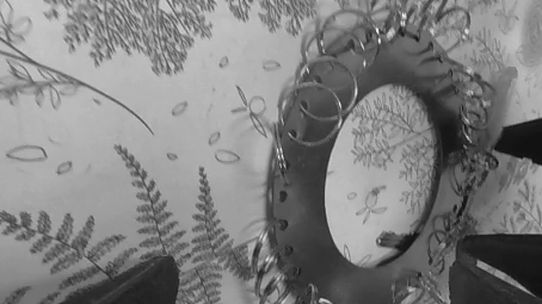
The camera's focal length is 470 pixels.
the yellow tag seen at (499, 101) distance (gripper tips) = 18.6 cm
